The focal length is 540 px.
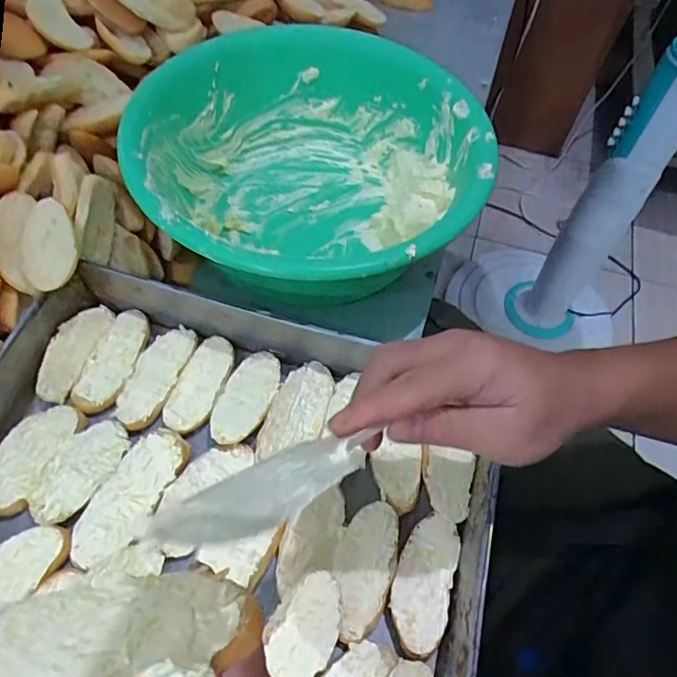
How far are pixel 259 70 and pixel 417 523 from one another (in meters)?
0.46

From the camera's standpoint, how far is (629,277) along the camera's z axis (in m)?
1.32

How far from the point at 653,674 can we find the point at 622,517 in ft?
0.35

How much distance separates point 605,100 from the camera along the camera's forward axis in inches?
54.79

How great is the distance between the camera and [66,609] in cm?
16.8

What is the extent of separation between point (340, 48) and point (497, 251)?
2.980 ft

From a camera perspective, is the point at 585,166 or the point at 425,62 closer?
the point at 425,62

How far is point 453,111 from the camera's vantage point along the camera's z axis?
49.8 centimetres

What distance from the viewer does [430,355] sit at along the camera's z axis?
26.5cm

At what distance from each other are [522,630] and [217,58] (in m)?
0.55

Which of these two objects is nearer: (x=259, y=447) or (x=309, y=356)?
(x=259, y=447)

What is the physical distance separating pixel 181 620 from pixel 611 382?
0.775 ft

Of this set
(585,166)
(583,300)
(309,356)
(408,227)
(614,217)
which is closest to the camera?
(309,356)

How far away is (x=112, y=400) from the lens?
427 mm

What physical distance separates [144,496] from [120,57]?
43.7 cm

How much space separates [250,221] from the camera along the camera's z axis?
1.781 ft

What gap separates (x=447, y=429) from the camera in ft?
0.86

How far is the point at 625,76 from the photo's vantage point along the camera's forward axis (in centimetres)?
136.7

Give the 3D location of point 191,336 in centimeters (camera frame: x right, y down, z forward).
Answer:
(-12.5, -0.2, 45.8)

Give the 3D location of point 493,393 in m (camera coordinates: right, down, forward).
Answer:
(0.074, 0.026, 0.256)

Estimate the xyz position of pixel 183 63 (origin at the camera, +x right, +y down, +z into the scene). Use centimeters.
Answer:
(-14.4, -25.5, 50.0)

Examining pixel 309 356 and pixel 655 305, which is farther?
pixel 655 305

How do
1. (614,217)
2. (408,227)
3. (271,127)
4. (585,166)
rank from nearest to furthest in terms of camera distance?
(408,227), (271,127), (614,217), (585,166)
